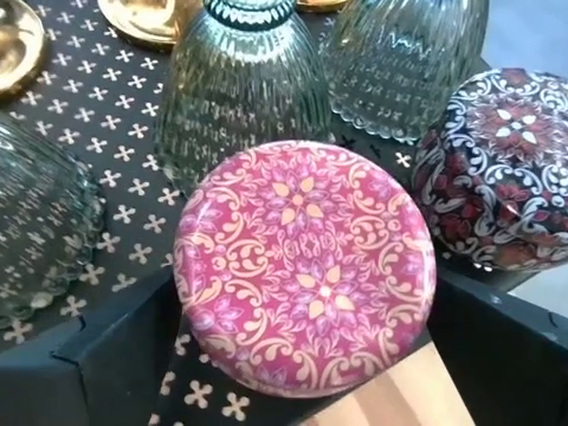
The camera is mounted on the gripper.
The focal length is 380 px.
Estimate the real-world distance between the spot at pixel [206, 108] and the spot at pixel [187, 166]. (in millimetres) Roughly is fine. Say it as you would aloud.
Twenty-four millimetres.
Estimate the real-world distance between the red-and-white patterned round holder near [531, 172] and the spot at pixel [381, 335]. (in millimetres) Roughly is fine. Say it as you would aloud.
Sixty-one millimetres.
Estimate the real-world distance between the spot at pixel [411, 23] and the spot at pixel [191, 179]. (in millimetres) Roughly is fine. Say it as you would aloud.
Ninety-four millimetres.
Estimate the real-world distance between the spot at pixel [521, 227] and the spot at pixel [263, 214]. (in millimetres) Roughly is fine. Say it as you would aloud.
Sixty-eight millimetres.
Which of these is closer to the viewer: the red-and-white patterned round holder near [531, 172] or the spot at pixel [381, 335]?
The spot at pixel [381, 335].
Would you say the spot at pixel [187, 166] or the spot at pixel [263, 214] is farther from the camera?
The spot at pixel [187, 166].
